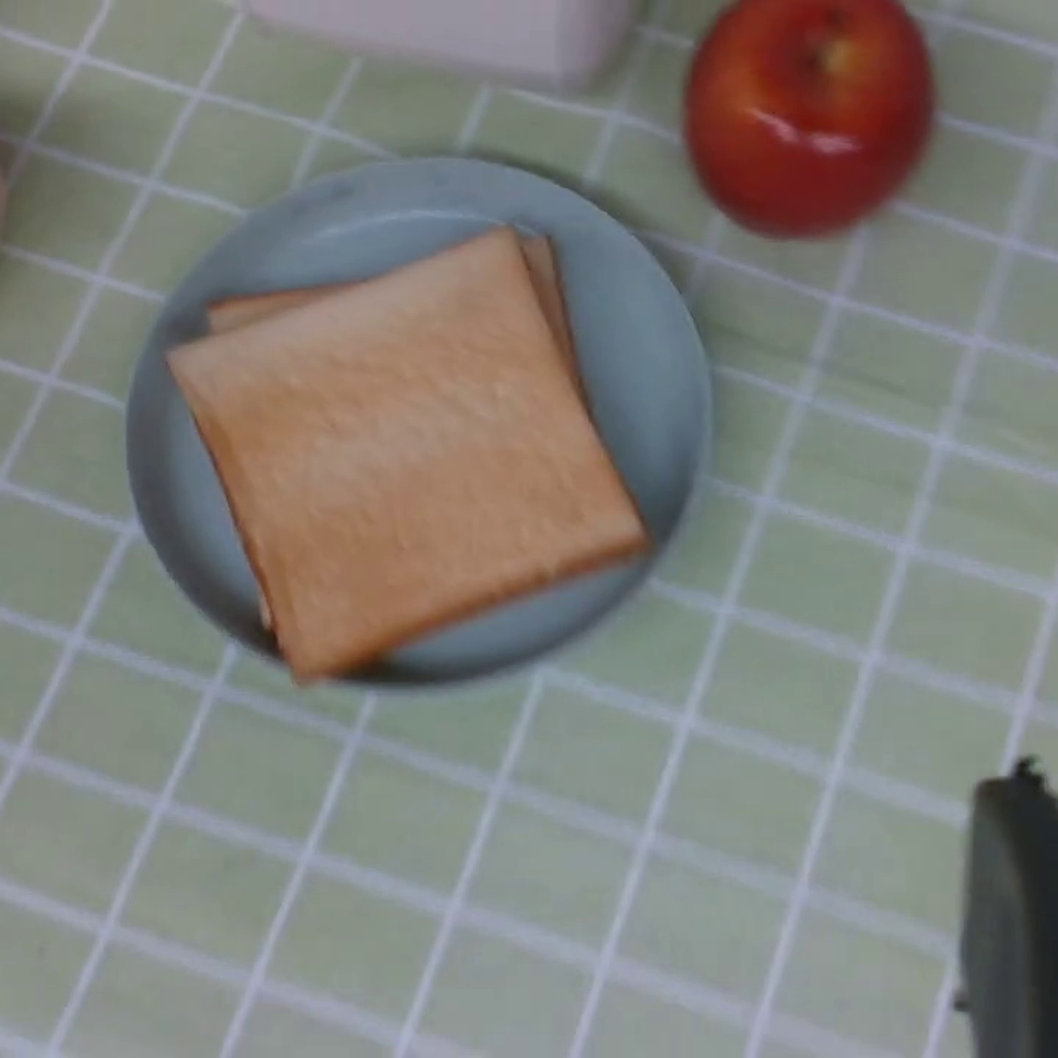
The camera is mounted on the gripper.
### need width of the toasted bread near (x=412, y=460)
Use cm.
11.0 cm

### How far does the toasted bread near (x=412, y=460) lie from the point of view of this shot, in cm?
40.3 cm

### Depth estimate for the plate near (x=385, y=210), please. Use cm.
45.5 cm

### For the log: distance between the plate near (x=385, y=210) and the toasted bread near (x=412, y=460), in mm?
104 mm

